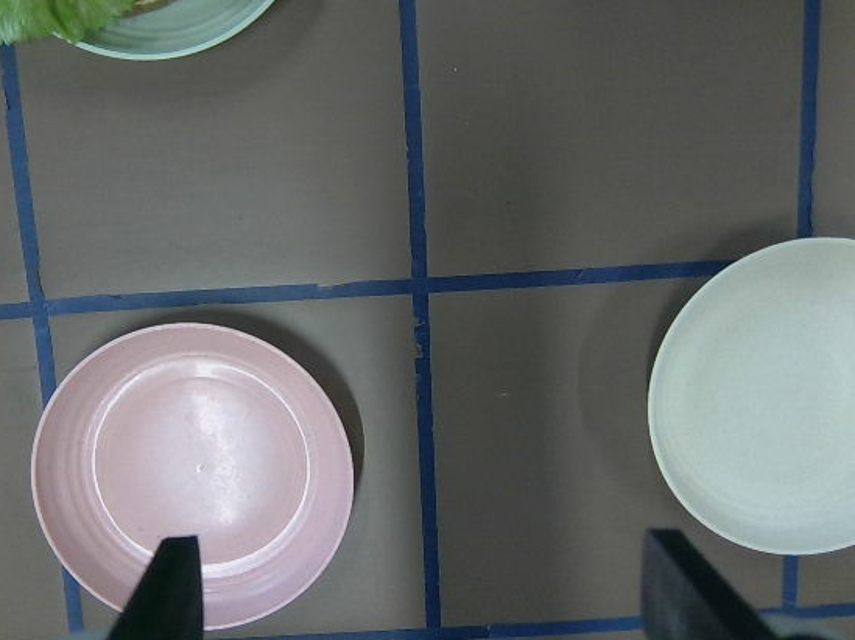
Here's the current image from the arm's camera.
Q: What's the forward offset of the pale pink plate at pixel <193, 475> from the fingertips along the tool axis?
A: 308 millimeters
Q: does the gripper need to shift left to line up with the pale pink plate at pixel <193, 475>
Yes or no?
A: yes
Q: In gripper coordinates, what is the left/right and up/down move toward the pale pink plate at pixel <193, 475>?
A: 125 millimeters to the left, then 101 millimeters down
